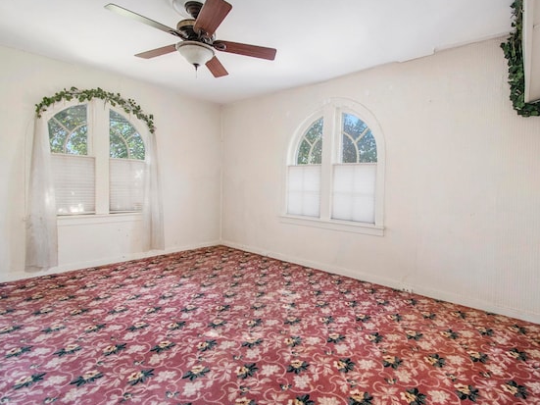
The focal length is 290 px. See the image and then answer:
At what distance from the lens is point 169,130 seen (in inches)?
204

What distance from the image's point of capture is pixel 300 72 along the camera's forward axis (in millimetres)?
4004

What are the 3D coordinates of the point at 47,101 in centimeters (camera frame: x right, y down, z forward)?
(-290, -132, 390)

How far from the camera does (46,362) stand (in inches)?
83.7

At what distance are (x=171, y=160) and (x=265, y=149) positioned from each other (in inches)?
66.5

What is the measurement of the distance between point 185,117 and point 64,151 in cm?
203

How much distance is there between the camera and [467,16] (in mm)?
2541

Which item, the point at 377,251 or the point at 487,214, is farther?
the point at 377,251

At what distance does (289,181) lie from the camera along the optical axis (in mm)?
4897

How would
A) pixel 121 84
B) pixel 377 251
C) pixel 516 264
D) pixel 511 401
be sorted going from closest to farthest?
pixel 511 401
pixel 516 264
pixel 377 251
pixel 121 84

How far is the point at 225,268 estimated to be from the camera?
4434 millimetres

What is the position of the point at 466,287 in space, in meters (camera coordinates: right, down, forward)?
(2.18, 0.95, 3.10)

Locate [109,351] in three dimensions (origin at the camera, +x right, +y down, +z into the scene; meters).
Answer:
(-1.23, 1.14, 2.26)

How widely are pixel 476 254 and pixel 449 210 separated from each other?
0.54 metres

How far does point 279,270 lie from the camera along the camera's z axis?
436 centimetres

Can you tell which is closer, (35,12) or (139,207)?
(35,12)

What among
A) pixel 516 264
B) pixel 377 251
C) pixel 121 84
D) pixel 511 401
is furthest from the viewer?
pixel 121 84

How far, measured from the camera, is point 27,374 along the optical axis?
200cm

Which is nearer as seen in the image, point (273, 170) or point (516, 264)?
point (516, 264)

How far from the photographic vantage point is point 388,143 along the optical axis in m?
3.69

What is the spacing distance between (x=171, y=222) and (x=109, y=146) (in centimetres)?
161

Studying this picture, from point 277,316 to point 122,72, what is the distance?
4079mm

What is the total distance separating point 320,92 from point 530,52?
274 centimetres
